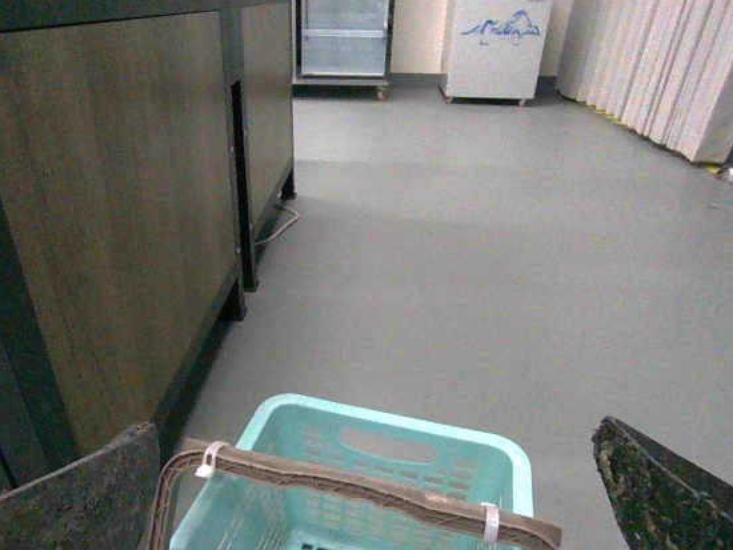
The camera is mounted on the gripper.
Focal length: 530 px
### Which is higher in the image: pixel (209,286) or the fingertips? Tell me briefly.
In the image, pixel (209,286) appears higher than the fingertips.

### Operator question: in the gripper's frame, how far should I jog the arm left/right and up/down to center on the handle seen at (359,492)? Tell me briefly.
It's 1.8 cm right and 19.8 cm down.

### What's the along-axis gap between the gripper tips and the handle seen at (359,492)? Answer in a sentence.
The axial distance from the jaws to the handle seen at (359,492) is 16.7 cm.

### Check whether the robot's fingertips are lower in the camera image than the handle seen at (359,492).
No.

